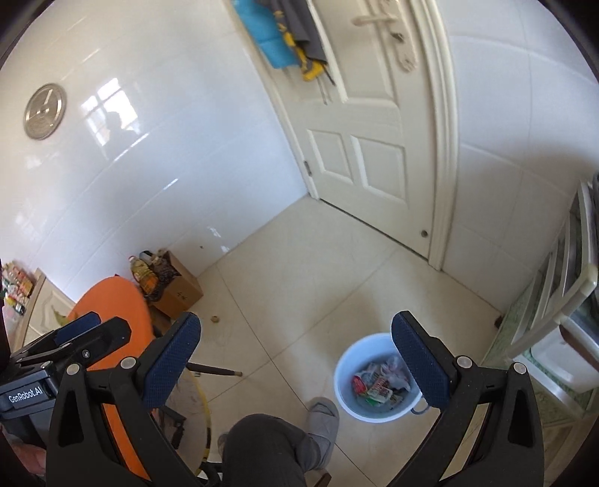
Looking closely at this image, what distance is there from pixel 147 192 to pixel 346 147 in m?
1.03

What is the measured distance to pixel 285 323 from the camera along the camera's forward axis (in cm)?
102.3

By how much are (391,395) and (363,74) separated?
1086mm

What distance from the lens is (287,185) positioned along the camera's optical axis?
1.52 metres

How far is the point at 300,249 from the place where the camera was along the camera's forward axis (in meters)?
1.30

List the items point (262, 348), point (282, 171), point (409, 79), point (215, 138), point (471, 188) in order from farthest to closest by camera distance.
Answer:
point (282, 171), point (215, 138), point (262, 348), point (471, 188), point (409, 79)

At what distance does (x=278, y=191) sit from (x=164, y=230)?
764mm

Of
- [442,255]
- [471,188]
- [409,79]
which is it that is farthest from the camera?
[442,255]

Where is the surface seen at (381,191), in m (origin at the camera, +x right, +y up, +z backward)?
(0.394, 0.250, -0.971)

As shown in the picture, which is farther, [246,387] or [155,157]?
[155,157]

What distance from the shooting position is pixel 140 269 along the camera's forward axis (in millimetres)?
1093

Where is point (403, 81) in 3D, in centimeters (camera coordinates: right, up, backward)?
(32.1, 48.3, -49.3)

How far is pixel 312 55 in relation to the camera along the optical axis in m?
0.58

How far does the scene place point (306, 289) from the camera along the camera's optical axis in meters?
1.11

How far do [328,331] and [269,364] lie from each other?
29.4cm

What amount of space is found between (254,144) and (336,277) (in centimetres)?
87.9

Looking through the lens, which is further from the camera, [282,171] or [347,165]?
[282,171]

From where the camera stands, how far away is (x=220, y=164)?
1204mm

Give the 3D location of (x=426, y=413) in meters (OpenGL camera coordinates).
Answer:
(0.465, -0.587, -0.552)

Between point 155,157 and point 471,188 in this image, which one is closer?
point 471,188

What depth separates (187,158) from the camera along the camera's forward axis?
108.1 centimetres

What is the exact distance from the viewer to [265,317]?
107.7 cm

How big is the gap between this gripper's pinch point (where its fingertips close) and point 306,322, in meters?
0.91

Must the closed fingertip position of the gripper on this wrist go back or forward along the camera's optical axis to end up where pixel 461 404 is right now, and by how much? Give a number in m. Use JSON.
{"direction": "back", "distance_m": 0.086}

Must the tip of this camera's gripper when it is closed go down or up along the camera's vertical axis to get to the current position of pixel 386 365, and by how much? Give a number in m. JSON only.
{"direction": "down", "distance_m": 0.366}

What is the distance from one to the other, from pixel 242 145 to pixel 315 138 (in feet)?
1.39

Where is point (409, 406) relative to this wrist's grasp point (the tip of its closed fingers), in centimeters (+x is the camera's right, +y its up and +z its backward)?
(28.6, -35.9, -29.0)
